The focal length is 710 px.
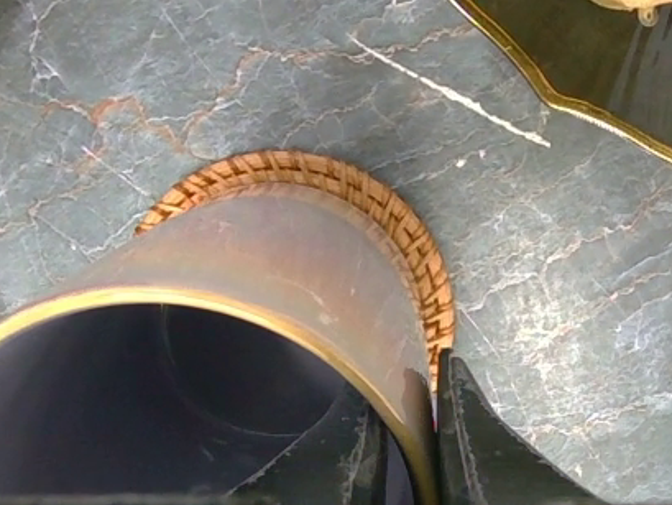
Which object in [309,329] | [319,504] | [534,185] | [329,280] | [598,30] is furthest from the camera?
[534,185]

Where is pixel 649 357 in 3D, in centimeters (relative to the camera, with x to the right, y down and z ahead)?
(10.4, 3.5, 22.3)

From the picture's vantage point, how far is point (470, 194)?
22.1 centimetres

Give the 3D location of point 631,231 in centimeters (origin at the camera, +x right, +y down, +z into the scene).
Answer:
(9.4, -0.7, 21.7)

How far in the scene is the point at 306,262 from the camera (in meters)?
0.133

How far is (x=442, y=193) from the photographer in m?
0.222

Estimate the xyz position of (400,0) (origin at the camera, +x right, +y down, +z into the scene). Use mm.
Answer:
(20, -74, 214)

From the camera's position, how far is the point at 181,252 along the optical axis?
0.402 ft

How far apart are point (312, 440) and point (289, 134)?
0.140 m

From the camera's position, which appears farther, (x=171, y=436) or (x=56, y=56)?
(x=56, y=56)

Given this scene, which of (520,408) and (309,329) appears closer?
(309,329)

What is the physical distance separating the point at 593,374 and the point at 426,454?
0.454ft

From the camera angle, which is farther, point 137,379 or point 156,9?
point 156,9

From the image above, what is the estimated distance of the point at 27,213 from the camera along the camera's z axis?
23.8 cm

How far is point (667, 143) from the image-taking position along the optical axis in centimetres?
17.4

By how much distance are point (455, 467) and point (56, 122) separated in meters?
0.187

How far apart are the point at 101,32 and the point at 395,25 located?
8.8 centimetres

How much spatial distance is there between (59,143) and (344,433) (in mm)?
169

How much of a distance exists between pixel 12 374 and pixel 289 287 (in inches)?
2.11

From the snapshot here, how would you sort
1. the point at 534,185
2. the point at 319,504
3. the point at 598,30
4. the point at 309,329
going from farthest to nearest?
the point at 534,185
the point at 598,30
the point at 309,329
the point at 319,504

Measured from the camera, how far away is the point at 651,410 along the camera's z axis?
22.6 cm

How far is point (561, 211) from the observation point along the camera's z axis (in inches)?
8.59

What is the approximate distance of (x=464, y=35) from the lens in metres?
0.213
